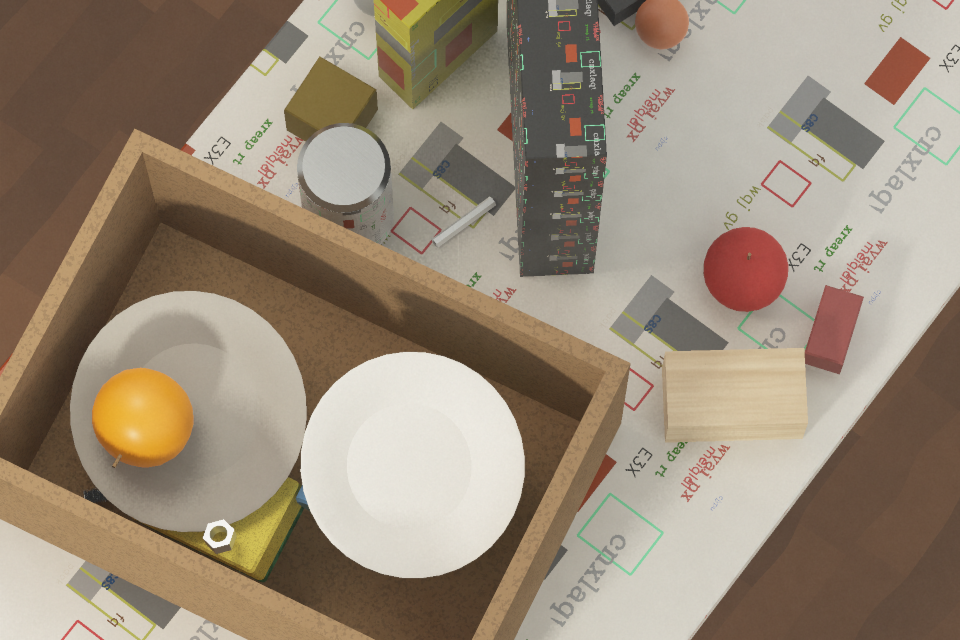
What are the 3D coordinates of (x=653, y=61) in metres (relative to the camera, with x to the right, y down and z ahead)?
(0.128, -0.191, 2.899)

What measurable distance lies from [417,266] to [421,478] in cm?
14.5

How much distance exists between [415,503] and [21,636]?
1.034ft

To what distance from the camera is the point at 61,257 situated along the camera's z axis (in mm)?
3592

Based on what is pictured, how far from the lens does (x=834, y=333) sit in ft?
9.23

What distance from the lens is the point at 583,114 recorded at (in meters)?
2.59

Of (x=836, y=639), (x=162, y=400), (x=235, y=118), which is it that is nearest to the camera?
(x=162, y=400)

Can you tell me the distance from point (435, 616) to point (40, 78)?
40.57 inches

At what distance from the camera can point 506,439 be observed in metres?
2.68

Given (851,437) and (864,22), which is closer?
(864,22)

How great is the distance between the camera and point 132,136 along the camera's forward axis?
2.70 meters

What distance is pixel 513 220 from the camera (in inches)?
112.81

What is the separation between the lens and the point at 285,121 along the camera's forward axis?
2862 millimetres

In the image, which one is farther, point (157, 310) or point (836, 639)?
point (836, 639)

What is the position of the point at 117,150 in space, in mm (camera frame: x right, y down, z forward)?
(-335, -157, 3620)

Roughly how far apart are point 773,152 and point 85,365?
0.54 metres

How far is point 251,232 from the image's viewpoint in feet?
9.07

